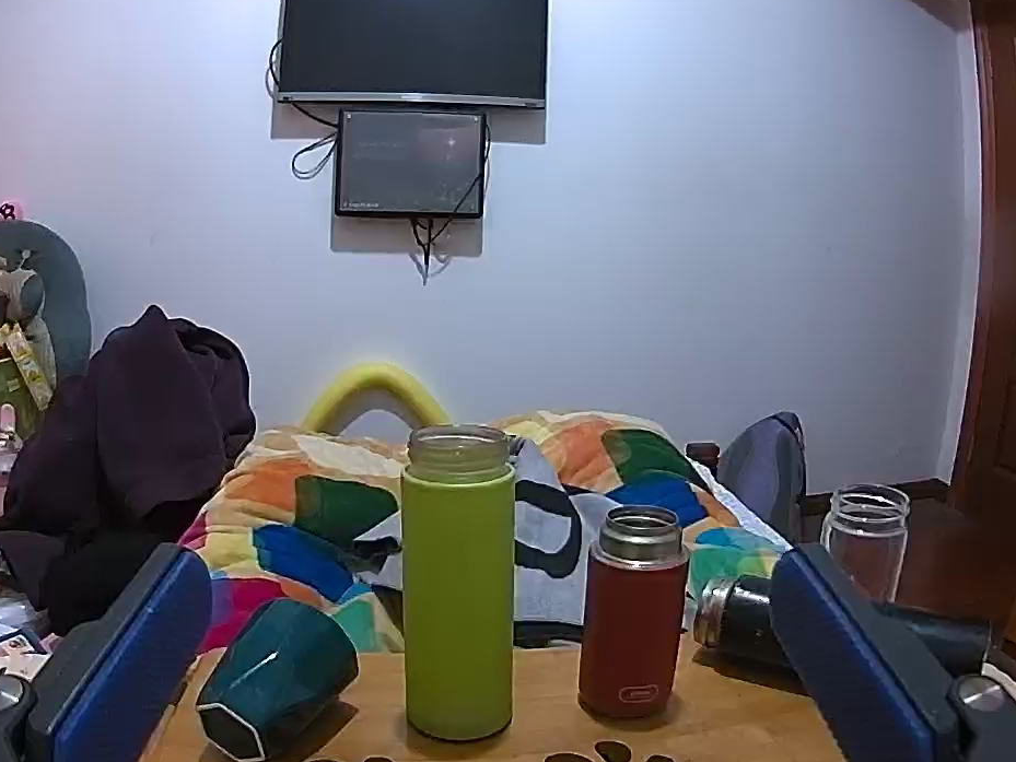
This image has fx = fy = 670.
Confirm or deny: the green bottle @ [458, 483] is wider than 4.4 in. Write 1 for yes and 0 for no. 0
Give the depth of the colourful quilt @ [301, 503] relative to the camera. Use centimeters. approx. 88.1 cm
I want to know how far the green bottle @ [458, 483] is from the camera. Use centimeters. approx. 33.3 cm
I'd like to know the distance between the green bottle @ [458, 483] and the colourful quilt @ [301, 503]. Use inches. approx. 24.2 in
